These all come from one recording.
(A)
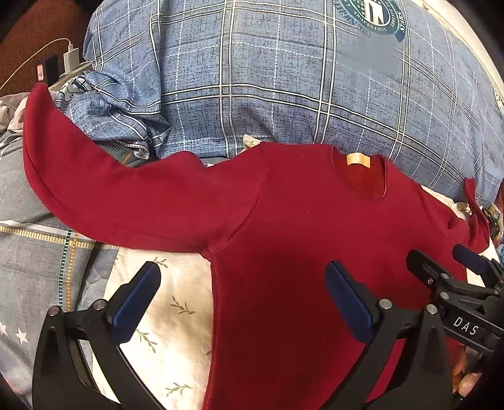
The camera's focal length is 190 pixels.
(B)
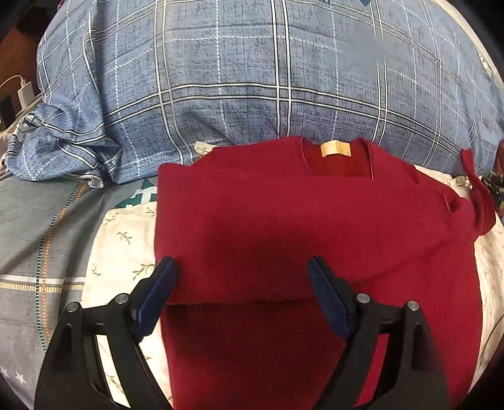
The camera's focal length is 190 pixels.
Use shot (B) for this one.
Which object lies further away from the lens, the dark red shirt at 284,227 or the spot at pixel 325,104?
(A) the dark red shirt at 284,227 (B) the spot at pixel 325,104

(B)

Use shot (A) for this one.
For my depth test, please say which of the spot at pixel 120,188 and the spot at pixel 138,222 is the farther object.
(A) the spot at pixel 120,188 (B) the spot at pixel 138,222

(A)

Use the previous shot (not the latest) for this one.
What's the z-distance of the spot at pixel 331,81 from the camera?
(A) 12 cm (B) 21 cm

(B)

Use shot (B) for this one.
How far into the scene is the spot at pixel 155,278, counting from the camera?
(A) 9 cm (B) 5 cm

(A)

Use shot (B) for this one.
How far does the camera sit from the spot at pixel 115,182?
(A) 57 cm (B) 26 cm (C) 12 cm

(B)

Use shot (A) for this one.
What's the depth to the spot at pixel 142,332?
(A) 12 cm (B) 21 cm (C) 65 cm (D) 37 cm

(A)

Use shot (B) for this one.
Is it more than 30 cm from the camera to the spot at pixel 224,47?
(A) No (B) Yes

(A)

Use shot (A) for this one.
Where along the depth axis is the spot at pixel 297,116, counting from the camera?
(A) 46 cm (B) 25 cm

(B)

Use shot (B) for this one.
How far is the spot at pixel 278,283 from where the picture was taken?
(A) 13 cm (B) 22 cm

(A)

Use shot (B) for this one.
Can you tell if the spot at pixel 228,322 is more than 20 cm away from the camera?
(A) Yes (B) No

(B)

